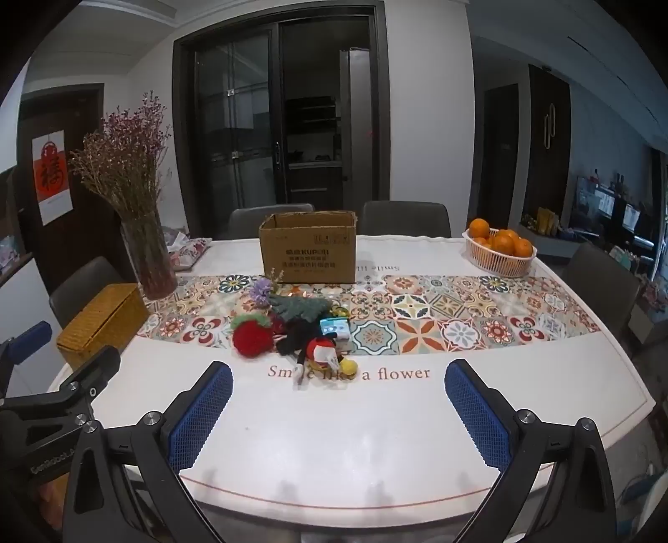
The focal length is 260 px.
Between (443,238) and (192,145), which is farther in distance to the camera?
(192,145)

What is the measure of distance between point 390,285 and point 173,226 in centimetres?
196.6

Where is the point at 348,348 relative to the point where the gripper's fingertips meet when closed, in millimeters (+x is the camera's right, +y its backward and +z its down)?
(19, -335, 76)

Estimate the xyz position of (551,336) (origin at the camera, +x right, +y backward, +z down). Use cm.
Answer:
(49.3, -43.5, 11.3)

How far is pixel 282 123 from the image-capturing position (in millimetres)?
1486

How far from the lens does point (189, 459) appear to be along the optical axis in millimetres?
64

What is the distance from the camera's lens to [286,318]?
0.462 m

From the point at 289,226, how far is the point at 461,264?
1.763ft

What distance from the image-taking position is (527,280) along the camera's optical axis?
64.6 centimetres

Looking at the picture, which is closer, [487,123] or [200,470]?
[200,470]

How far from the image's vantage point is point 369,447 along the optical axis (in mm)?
301

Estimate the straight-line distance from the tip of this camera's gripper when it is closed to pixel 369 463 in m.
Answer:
0.250

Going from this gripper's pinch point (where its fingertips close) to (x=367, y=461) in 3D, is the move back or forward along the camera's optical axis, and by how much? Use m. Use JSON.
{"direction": "forward", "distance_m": 0.154}

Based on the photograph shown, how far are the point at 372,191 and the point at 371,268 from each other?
132.6cm

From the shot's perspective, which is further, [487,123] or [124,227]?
[487,123]

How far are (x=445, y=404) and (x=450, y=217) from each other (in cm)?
163.5

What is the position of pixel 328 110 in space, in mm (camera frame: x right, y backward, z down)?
(-137, -3048, -2521)

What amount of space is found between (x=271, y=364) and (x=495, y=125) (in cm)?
359.7

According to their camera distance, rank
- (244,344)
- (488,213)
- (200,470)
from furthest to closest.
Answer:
(488,213)
(244,344)
(200,470)

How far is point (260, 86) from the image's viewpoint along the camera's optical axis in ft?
4.371

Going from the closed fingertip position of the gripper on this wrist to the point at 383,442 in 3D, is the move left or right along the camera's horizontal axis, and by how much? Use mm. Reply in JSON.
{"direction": "right", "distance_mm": 62}

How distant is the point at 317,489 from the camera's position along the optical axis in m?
0.250

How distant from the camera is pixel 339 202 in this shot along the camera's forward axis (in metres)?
3.570

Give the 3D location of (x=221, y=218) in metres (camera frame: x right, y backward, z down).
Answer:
(-0.951, -1.907, -0.566)

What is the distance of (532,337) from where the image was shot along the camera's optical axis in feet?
1.456

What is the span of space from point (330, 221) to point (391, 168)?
42.88 inches

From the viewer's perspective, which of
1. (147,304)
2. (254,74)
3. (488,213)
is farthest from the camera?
(488,213)
